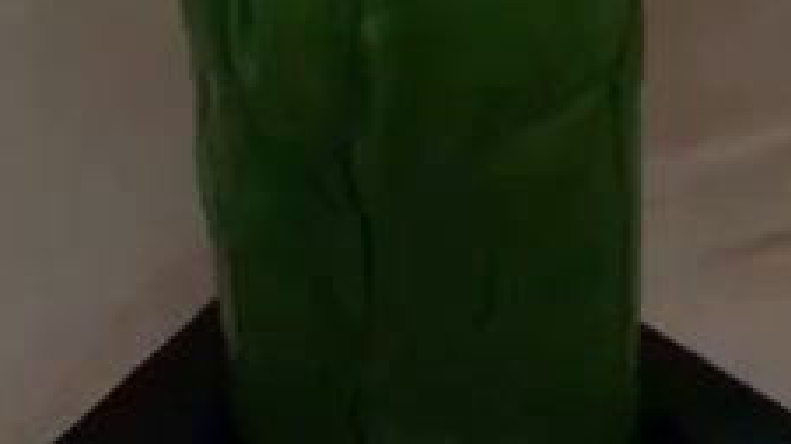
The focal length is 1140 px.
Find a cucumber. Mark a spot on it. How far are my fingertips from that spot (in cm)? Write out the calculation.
Where the fingertips would meet: pixel (417, 359), depth ≈ 11.0 cm
Cucumber: pixel (404, 120), depth ≈ 7.0 cm
Forward = object depth - fingertip depth = 7.0 - 11.0 = -4.0 cm
Right of the fingertips ≈ -0.4 cm
Down from the fingertips ≈ -2.2 cm
Straight-line distance = sqrt(forward^2 + right^2 + down^2) = sqrt((-4.0)^2 + (-0.4)^2 + (-2.2)^2) = 4.6 cm
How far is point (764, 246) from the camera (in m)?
0.162
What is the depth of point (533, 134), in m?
0.071
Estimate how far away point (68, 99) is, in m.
0.141
